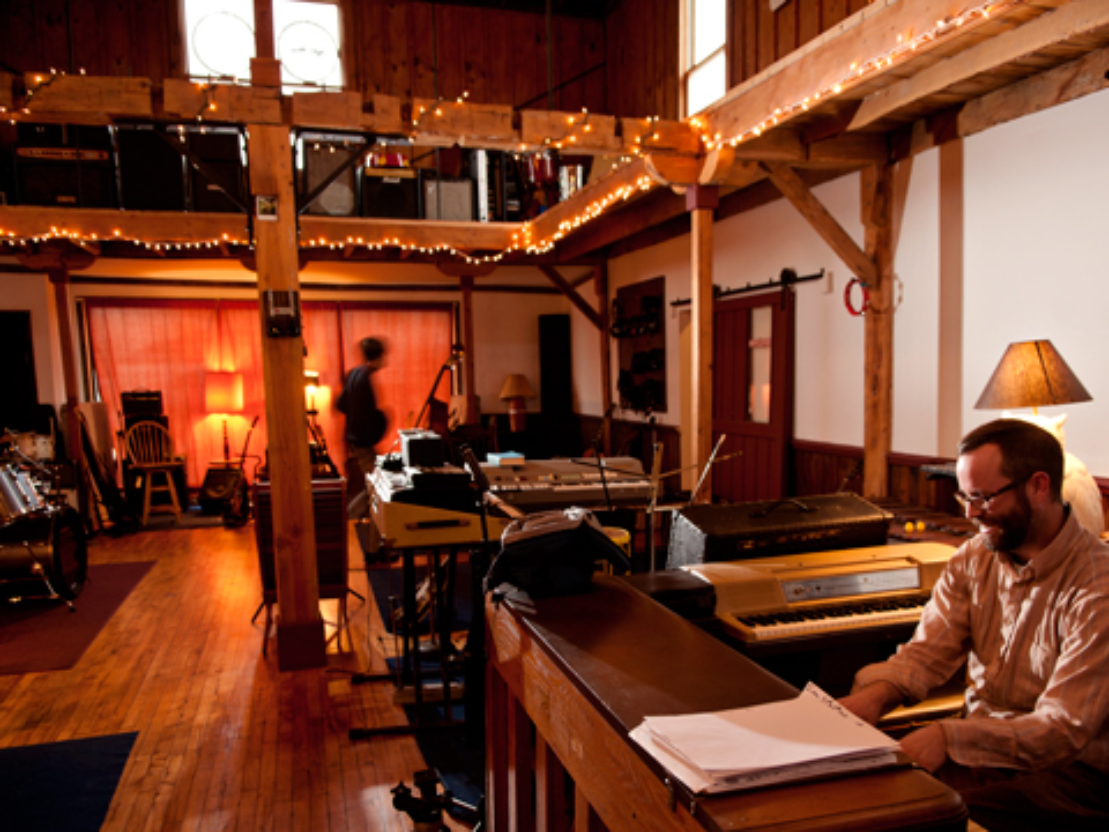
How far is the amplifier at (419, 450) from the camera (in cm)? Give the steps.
Edges: (400, 446), (444, 446)
Physical size ≈ 22.1 cm
Size in the image = 444 - 400 = 44 px
Focal length ≈ 820 px
Distance from the camera = focal length * physical size / size in the image = 820 * 22.1 / 44 = 411.9 cm
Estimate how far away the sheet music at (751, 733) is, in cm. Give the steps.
Edges: (631, 731), (904, 764)
Physical size ≈ 38.2 cm
Size in the image = sqrt((904 - 631)^2 + (764 - 731)^2) = 275 px
Distance from the camera = focal length * physical size / size in the image = 820 * 38.2 / 275 = 113.9 cm
